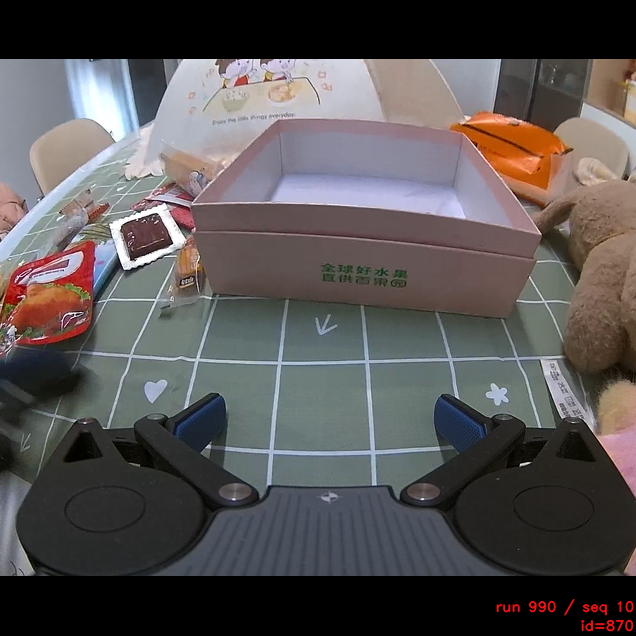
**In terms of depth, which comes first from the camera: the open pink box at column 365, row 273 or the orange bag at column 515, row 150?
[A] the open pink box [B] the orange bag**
A

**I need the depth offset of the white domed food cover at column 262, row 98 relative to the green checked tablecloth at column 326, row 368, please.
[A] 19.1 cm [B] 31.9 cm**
A

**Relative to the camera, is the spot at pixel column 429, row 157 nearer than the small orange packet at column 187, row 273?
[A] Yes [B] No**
B

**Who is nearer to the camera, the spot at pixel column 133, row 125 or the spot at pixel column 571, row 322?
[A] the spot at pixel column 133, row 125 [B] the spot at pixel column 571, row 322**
B

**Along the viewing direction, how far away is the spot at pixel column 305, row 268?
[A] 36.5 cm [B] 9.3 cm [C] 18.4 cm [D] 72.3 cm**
C

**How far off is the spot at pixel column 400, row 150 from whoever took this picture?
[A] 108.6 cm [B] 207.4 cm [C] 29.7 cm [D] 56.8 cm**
C

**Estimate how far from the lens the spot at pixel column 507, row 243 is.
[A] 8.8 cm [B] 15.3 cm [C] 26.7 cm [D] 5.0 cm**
B

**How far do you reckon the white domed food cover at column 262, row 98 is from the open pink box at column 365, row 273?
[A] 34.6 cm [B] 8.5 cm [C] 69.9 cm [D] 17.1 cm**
A

